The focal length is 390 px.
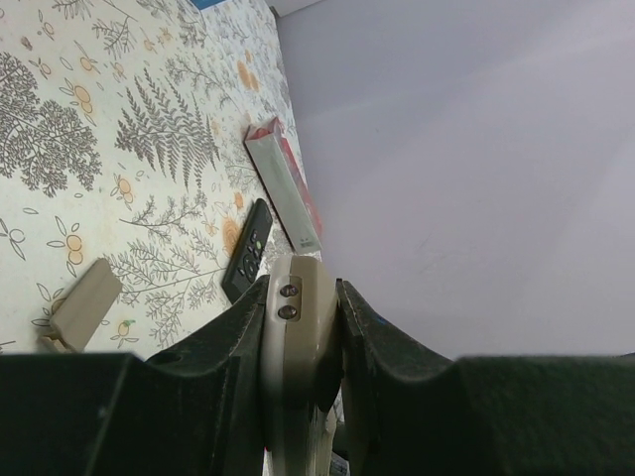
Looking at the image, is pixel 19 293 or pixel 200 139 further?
pixel 200 139

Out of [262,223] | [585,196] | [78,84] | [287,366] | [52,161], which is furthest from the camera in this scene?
[585,196]

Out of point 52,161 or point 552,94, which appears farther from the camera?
point 552,94

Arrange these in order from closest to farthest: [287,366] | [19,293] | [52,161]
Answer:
[287,366] < [19,293] < [52,161]

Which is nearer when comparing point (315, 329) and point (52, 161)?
point (315, 329)

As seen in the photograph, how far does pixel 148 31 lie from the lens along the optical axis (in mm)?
323

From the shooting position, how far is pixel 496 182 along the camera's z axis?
72.0 cm

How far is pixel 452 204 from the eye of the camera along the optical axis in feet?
2.425

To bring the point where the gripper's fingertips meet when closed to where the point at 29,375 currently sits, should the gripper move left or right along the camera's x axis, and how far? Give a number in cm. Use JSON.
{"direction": "left", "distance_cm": 2.3}

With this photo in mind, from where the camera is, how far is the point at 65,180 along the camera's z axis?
212mm

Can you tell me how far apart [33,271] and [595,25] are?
2.952 ft

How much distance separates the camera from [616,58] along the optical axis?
0.671 meters

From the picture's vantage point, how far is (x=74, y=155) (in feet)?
0.727

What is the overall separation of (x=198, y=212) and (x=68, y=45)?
6.00 inches

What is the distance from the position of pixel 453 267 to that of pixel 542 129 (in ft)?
0.970

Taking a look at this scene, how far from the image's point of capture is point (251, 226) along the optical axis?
423mm

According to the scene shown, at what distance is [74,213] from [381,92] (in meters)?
0.688

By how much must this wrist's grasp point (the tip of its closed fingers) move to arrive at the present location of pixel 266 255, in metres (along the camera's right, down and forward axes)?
(-0.052, -0.001, 0.333)

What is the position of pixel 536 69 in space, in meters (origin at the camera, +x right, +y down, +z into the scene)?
(0.415, -0.315, 0.704)

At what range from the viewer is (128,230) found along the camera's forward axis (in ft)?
0.825

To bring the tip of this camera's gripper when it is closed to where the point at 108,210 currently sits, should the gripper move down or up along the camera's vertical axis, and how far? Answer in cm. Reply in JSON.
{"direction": "up", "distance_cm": 3.7}

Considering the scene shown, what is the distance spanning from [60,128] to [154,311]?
4.90 inches

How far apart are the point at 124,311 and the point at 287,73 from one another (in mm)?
722

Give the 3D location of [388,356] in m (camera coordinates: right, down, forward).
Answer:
(0.016, 0.023, 0.078)

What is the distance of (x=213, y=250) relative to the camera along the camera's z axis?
0.356 meters

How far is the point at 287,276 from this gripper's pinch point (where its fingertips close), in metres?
0.035

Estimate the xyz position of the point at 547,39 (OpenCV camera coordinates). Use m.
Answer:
(0.433, -0.369, 0.701)
